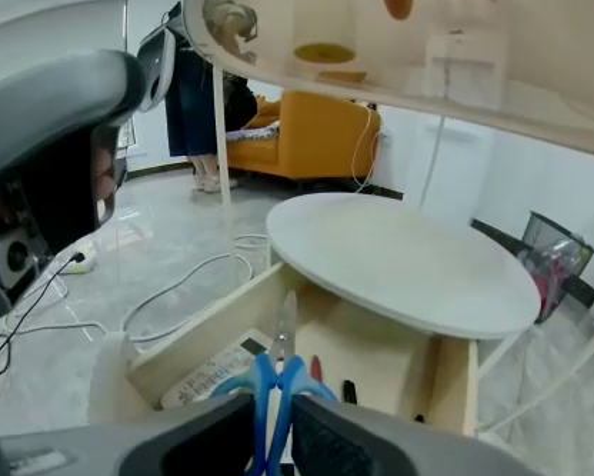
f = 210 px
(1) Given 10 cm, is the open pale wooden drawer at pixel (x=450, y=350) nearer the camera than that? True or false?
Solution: false
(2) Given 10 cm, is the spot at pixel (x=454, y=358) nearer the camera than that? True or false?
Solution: false
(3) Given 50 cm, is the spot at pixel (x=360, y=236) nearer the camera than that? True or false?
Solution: true
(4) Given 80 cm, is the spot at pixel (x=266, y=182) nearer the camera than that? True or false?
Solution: false
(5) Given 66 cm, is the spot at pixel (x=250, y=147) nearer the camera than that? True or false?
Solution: false
